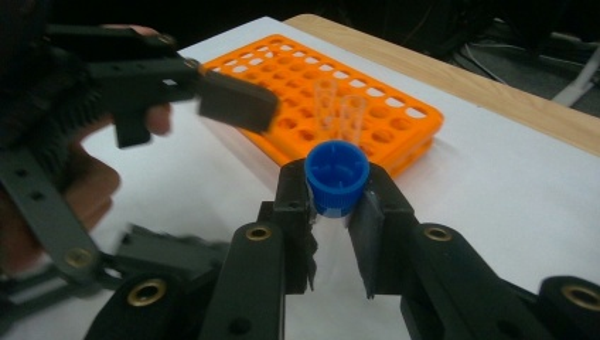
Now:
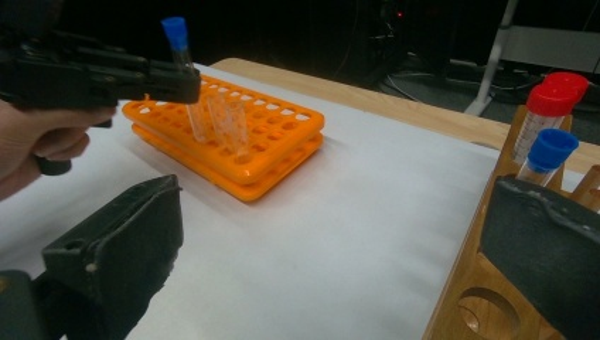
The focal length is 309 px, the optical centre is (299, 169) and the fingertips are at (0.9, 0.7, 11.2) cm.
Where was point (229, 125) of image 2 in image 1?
[339, 123]
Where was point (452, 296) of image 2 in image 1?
out of view
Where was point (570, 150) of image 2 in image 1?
out of view
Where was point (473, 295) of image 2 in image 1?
out of view
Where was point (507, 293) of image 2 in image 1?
out of view
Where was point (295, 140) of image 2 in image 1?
[409, 146]
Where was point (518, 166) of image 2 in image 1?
out of view
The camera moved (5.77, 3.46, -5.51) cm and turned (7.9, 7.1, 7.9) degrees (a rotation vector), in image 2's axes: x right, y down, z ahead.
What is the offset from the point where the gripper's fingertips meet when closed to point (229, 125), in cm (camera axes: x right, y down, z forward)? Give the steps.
Same point in image 1: (339, 123)
Lens distortion: small
With the camera's turn undone = (339, 123) rotated by (-7.9, -7.1, -7.9) degrees = (297, 164)
Disparity in x = 297 - 229 = 68 px
Pixels from centre = 297 - 299 = -2 px
Depth = (focal length × move right - pixels from centre × move ahead) / disparity = (309 × 5.77 - (-2) × (-5.51)) / 68 = (1782.93 - 11.02) / 68 = 1771.91 / 68 = 26.1 cm
Right of the camera = (x - centre x) × depth / focal length = (229 - 299) × 26.1 / 309 = -5.9 cm
Down from the camera = (y - centre y) × depth / focal length = (125 - 169) × 26.1 / 309 = -3.7 cm
From the fingertips = (right, down, depth) - fingertips = (-5.9, -3.7, 26.1) - (0.9, 0.7, 11.2) = (-6.8, -4.4, 14.9) cm
Between the fingers? no
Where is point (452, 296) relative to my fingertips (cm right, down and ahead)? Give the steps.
Same point in image 1: out of view, so can't triangulate
Depth by eye ≈ 13.4 cm
Right of the camera = (x - centre x) × depth / focal length = (452 - 299) × 13.4 / 309 = 6.6 cm
Down from the camera = (y - centre y) × depth / focal length = (296 - 169) × 13.4 / 309 = 5.5 cm
From the fingertips = (right, down, depth) - fingertips = (6.6, 5.5, 13.4) - (0.9, 0.7, 11.2) = (5.7, 4.8, 2.2) cm
Between the fingers? no
